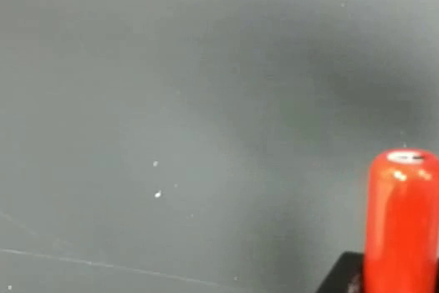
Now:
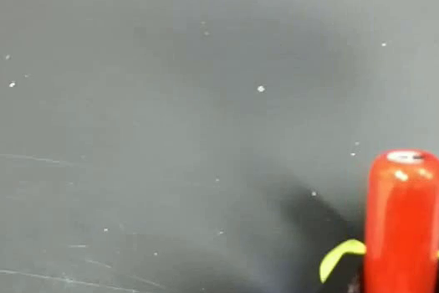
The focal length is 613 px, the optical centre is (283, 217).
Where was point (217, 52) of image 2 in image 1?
hidden
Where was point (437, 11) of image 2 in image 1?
out of view
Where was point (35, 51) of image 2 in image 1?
[191, 161]
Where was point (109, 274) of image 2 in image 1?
out of view
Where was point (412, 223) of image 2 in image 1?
moved
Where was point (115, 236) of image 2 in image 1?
out of view
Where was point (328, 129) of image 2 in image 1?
out of view
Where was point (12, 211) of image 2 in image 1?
out of view
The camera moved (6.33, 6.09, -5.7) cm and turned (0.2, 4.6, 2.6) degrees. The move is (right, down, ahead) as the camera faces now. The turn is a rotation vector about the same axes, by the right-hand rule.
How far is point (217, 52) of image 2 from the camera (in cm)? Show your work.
Match in image 1: hidden, so can't triangulate
Depth by eye ~ 29.4 cm
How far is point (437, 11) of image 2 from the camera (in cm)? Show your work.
Match in image 1: out of view, so can't triangulate
Depth by eye ~ 28.5 cm
